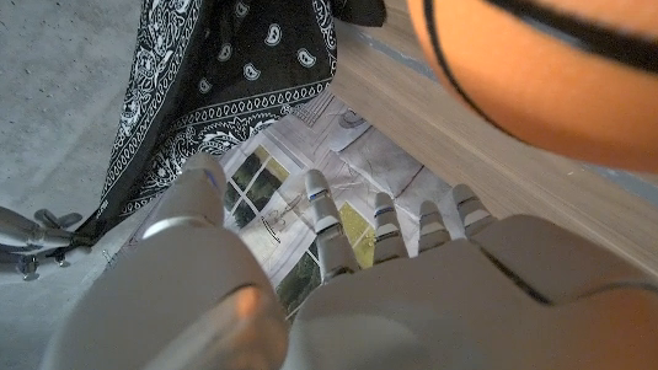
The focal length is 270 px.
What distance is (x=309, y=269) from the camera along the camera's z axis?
55.9 centimetres

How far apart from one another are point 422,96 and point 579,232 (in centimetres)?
22.3

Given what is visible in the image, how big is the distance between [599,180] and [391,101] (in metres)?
0.28

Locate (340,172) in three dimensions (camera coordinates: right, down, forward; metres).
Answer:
(0.028, -0.026, 0.637)

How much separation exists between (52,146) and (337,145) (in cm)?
76.5

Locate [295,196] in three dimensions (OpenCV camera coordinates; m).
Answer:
(-0.078, 0.026, 0.670)

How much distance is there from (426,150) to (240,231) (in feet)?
1.60

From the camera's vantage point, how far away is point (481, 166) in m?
0.34

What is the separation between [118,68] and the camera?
0.78 meters

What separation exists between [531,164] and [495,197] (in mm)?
132

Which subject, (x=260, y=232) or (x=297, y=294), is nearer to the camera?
(x=297, y=294)

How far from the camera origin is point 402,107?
1.351 feet

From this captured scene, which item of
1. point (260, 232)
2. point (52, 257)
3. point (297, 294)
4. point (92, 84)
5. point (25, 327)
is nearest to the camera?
point (52, 257)

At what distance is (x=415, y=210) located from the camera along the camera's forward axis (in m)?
0.51

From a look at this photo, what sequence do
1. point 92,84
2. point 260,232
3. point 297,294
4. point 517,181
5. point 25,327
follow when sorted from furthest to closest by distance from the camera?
1. point 25,327
2. point 92,84
3. point 260,232
4. point 297,294
5. point 517,181

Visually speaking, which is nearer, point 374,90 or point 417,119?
point 417,119

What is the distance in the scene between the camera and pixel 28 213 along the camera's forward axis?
84.3 cm

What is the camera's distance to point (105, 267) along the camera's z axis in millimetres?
1065

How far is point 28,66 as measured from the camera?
2.240 ft

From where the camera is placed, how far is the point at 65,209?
89.3 cm

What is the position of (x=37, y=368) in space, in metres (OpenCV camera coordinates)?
(-1.136, 0.663, 1.142)

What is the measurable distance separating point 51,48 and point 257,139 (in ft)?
1.57

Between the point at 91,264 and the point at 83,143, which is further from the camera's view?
the point at 91,264
